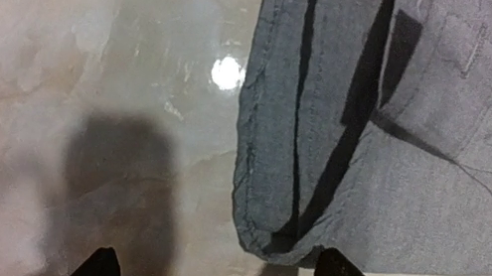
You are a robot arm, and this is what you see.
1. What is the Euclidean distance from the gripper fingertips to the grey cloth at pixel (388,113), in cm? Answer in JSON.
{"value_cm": 7.4}
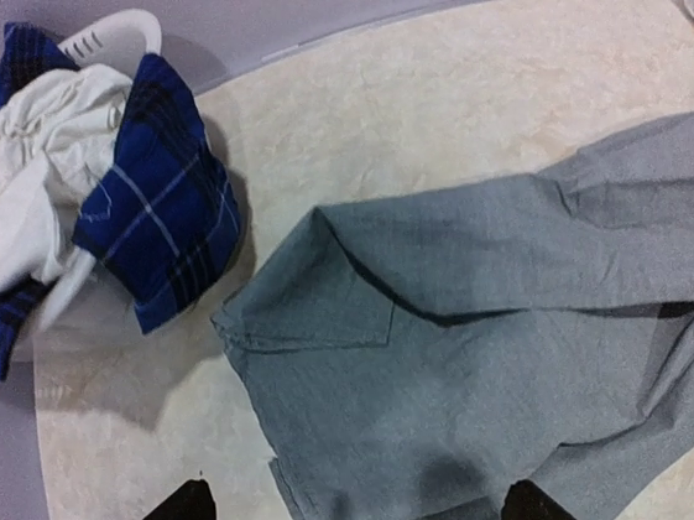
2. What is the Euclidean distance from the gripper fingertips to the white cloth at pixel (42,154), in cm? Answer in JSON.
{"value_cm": 28.1}
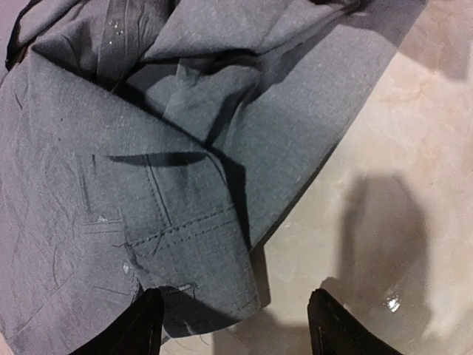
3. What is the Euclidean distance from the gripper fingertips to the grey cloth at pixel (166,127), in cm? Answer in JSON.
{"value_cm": 7.7}
